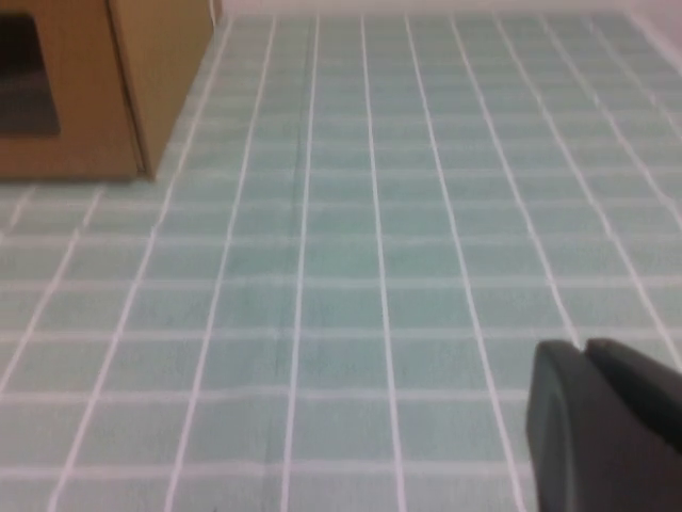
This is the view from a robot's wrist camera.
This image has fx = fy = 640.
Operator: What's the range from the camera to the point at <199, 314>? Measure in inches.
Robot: 13.8in
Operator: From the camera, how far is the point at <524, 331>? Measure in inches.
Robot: 13.3in
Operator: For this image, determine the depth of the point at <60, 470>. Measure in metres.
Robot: 0.277m
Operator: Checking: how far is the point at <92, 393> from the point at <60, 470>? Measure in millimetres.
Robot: 43mm
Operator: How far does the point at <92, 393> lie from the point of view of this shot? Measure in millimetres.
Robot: 311mm
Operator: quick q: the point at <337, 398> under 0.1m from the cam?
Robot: no
